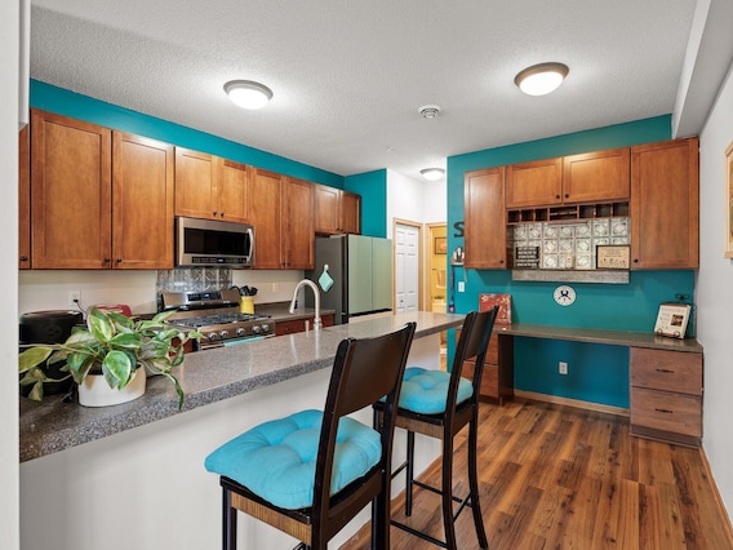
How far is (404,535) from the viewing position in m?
1.92

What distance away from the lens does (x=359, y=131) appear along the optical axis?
374 centimetres

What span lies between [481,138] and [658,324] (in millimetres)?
2318

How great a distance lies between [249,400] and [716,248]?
2.81 m

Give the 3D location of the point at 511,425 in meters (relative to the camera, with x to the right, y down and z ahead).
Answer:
(1.23, 1.28, 3.27)

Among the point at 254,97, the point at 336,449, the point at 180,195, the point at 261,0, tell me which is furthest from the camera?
the point at 180,195

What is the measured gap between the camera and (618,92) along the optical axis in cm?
286

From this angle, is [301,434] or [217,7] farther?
[217,7]

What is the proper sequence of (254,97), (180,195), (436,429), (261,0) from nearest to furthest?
(436,429) < (261,0) < (254,97) < (180,195)

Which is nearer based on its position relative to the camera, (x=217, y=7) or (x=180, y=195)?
(x=217, y=7)

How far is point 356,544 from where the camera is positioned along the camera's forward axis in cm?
182

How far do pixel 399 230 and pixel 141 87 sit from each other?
132 inches

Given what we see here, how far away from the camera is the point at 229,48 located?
2400 mm

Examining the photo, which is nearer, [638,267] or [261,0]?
[261,0]

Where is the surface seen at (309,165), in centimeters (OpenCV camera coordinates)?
(-73, -138, 497)

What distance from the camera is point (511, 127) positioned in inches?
141

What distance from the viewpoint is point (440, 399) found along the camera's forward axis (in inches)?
64.0

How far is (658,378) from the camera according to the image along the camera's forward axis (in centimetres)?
285

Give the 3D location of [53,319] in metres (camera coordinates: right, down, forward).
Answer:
(-0.75, 0.11, 0.96)

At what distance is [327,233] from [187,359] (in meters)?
3.58

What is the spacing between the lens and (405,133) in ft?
12.4

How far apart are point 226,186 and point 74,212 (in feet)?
4.17

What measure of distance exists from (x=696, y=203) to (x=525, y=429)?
221 centimetres
